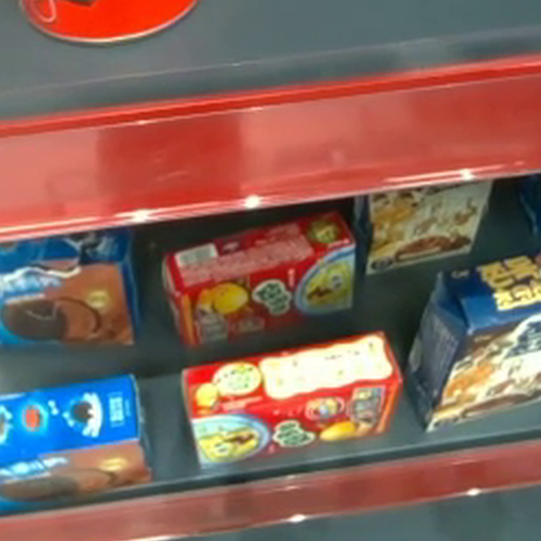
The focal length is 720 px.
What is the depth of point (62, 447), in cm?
43.6
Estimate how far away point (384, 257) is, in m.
0.581
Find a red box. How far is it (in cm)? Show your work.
Pixel: (285, 399)
Edge pixels: (191, 418), (399, 377)
Size in the image = √((399 - 191)² + (418 - 377)²) = 212 px
Real size ≈ 13.8 cm
Distance = focal length · real size / size in the image = 720 · 13.8 / 212 = 46.9 cm
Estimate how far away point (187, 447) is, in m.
0.506
